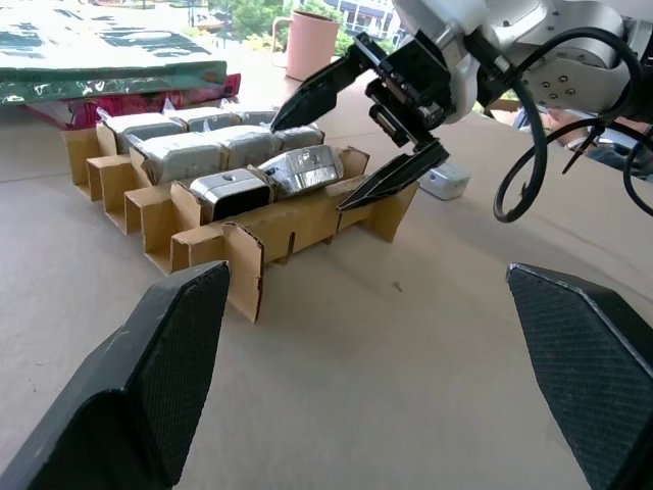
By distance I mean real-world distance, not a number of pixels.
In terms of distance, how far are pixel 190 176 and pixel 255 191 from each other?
0.047 metres

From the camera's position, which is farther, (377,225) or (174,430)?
(377,225)

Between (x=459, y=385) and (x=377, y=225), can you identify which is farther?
(x=377, y=225)

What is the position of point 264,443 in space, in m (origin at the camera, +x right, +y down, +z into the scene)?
(-0.023, 0.074, 0.151)

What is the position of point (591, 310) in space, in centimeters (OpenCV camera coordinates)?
(4.6, 1.1, 7.0)

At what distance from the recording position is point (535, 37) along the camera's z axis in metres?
0.254

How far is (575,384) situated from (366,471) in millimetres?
101

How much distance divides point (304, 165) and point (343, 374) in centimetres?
12.2

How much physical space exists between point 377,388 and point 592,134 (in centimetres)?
26.3

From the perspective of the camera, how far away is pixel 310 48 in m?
0.616

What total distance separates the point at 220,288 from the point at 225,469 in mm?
83

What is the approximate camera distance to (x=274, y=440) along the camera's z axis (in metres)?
0.153

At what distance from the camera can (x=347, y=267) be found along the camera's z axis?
0.828 ft

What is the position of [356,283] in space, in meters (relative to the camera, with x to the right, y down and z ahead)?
(0.018, 0.022, 0.241)

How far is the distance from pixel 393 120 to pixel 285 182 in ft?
0.285

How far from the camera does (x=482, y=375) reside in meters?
0.203

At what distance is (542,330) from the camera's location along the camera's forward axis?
0.086 meters

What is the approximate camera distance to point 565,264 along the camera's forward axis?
1.066 ft

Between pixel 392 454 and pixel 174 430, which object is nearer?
pixel 174 430

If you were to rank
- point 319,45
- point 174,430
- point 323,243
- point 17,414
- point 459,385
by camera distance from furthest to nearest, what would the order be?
1. point 319,45
2. point 323,243
3. point 459,385
4. point 17,414
5. point 174,430

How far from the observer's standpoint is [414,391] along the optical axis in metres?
0.185

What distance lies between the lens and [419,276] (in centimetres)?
26.0

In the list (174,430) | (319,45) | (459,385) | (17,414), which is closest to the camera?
(174,430)
